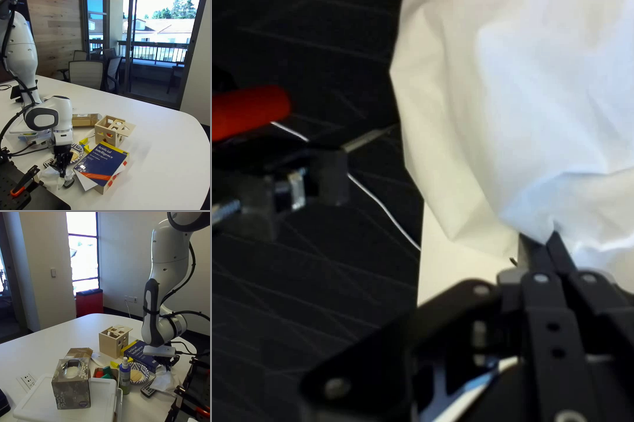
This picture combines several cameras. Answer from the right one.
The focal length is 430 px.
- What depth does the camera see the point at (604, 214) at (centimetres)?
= 15.1
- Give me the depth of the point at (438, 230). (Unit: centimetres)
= 24.2
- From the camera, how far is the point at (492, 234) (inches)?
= 6.5
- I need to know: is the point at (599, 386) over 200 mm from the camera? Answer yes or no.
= no
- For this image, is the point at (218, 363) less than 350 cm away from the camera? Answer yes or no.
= yes
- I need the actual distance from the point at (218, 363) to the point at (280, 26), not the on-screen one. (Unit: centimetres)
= 120.7
